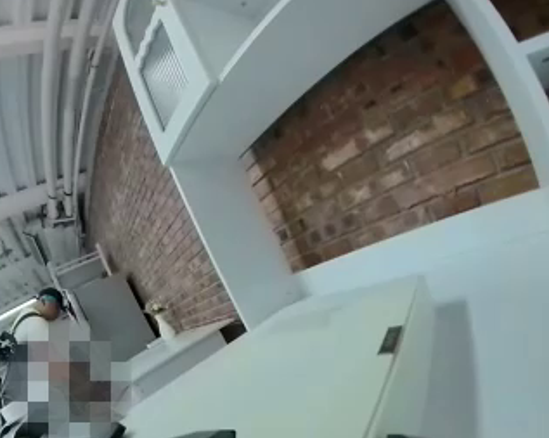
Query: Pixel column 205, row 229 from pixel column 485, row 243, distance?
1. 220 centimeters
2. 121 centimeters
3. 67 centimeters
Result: 3
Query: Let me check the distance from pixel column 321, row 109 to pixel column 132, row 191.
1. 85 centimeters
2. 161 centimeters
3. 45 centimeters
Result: 2
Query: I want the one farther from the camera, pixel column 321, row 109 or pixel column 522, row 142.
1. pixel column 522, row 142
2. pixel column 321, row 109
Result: 2
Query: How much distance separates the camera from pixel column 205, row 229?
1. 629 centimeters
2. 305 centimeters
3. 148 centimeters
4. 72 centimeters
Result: 4
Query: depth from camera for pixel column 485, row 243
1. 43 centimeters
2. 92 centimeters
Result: 1
